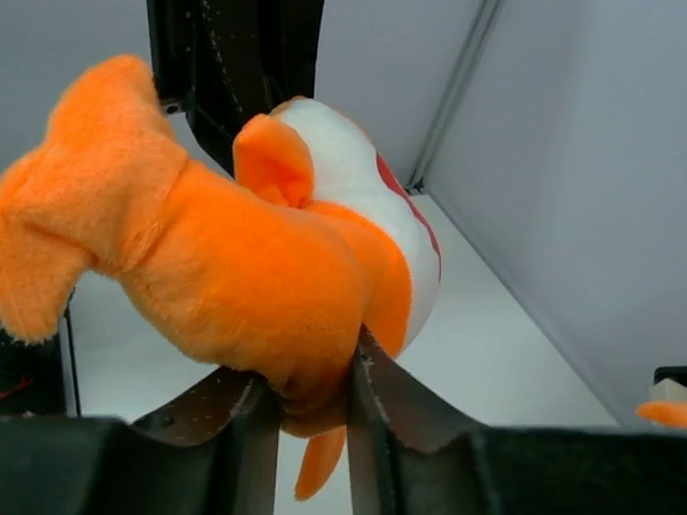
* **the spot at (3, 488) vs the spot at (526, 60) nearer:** the spot at (3, 488)
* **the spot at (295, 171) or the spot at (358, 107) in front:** the spot at (295, 171)
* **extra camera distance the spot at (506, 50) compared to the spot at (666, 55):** 22 cm
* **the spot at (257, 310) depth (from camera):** 10 cm
